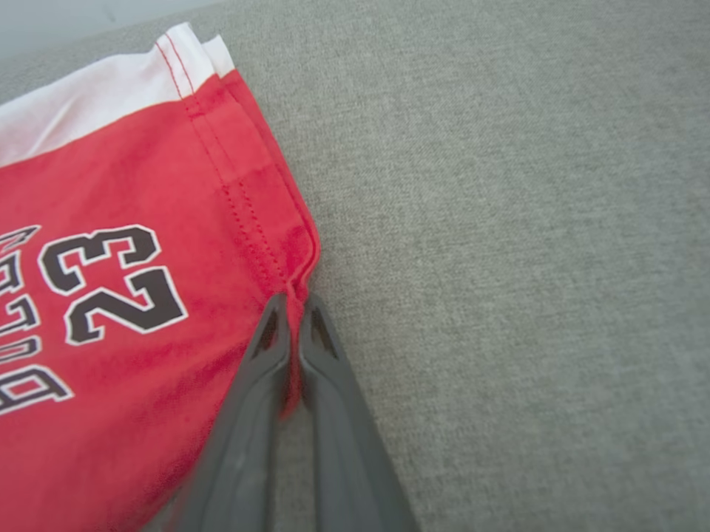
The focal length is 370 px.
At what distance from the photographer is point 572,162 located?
4.63 inches

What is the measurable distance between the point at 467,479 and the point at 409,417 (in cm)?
1.8

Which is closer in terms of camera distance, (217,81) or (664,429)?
(664,429)

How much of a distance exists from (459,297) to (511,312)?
0.043 ft

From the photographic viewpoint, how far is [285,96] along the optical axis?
0.133m

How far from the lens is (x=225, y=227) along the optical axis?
0.332 feet

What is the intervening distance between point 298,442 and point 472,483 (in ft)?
0.133

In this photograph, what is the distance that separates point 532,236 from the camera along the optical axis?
0.107 m

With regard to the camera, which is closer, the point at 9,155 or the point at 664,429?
the point at 664,429

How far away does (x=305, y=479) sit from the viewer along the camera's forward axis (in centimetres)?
8.3

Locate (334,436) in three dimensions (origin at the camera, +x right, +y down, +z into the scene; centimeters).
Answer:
(-0.3, 2.9, 6.1)

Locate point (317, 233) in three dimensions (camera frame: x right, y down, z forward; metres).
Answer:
(-0.011, -0.010, 0.104)

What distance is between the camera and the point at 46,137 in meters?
0.116

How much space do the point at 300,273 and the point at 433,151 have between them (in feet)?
0.195

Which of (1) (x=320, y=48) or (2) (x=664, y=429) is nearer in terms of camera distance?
(2) (x=664, y=429)

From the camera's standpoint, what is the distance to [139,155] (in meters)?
0.111

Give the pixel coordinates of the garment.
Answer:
(57, 333)

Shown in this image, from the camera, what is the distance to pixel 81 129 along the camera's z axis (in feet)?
0.385
